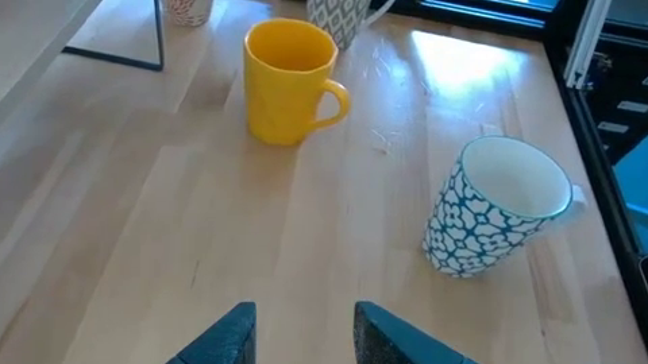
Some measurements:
If the wrist rolled 180 degrees so the camera is upside down, would the handle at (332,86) show up to the left or right of the blue-patterned cream mug at (509,192)? Right.
If the blue-patterned cream mug at (509,192) and the handle traded places in a tray, with the handle moving to where the blue-patterned cream mug at (509,192) is, which way in the image would the handle move, left or right? Right.
Zoomed in at the bottom of this image and scrolling up, which of the blue-patterned cream mug at (509,192) or the yellow-patterned mug at (290,49) comes into view first? The blue-patterned cream mug.
